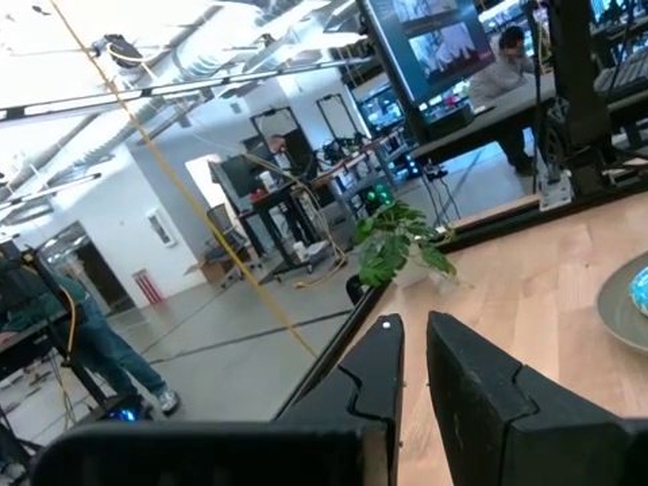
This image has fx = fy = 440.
[request] Which one is more distant from the lens: pixel 46,374 or pixel 326,228?
[reply] pixel 326,228
[request] Which one is more distant from the lens: pixel 643,239 or pixel 85,97?
[reply] pixel 85,97
[request] Is it more than 3 metres from the camera to pixel 350,76?
[reply] yep
[request] Report the depth value at pixel 274,195. Measure in m. Round it. Number only.
[reply] 4.3
[request] So how far away from us is pixel 226,23 in this picture? Measure in m. Round it. Number only.
[reply] 4.8
[request] How much is the distance from pixel 643,239 to pixel 274,195? Measure in m. Round it. Number only.
[reply] 3.9
